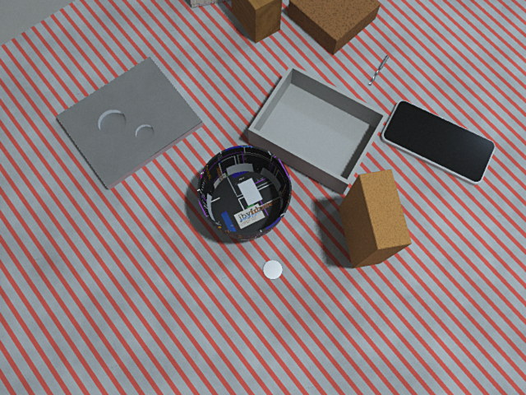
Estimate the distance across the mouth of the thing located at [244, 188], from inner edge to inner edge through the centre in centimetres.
about 10.8 cm

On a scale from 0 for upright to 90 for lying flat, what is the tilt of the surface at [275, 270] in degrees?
about 90°

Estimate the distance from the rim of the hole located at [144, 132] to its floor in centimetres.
about 0.6 cm

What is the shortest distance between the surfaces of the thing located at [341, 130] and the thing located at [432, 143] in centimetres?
about 0.5 cm

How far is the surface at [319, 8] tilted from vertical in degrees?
about 90°

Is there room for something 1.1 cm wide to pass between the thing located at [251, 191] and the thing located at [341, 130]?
yes

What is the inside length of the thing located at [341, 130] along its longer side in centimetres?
about 13.7 cm

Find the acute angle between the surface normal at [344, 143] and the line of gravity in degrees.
about 0°

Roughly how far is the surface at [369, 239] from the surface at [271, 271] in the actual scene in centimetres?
about 14.9 cm

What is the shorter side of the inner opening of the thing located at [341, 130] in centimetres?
about 10.4 cm

